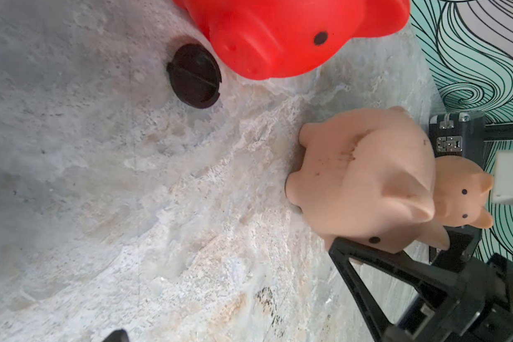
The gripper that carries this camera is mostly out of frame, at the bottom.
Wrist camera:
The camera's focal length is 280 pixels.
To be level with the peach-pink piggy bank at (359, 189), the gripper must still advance 4.6 inches.
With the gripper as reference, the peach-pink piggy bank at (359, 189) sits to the right.
